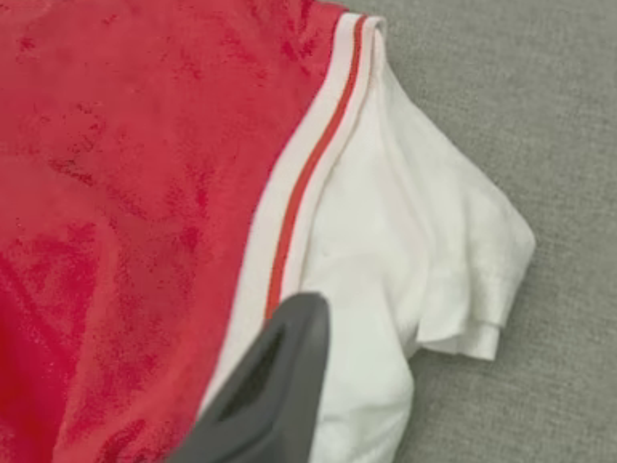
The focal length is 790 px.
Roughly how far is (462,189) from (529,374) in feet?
0.174

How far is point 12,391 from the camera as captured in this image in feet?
0.692

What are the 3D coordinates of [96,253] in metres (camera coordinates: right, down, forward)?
(-0.054, 0.006, 0.219)

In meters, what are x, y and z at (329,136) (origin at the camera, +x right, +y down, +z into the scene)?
(0.007, -0.028, 0.234)

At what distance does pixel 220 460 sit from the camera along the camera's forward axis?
8.0 cm

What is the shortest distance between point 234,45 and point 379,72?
5.2 centimetres

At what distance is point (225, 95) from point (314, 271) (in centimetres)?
7.6

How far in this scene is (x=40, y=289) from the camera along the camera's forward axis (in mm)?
222

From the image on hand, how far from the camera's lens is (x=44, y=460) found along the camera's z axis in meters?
0.200

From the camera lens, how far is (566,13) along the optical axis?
0.297 metres

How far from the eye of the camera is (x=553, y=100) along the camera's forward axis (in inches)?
10.37

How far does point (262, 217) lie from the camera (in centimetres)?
22.5

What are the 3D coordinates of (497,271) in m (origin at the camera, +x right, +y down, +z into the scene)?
(0.049, 0.010, 0.195)

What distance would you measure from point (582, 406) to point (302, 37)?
0.492 ft

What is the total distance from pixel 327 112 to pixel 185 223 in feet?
0.175

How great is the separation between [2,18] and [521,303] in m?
0.202

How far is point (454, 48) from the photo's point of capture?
284 millimetres

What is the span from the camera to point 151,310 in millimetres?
210
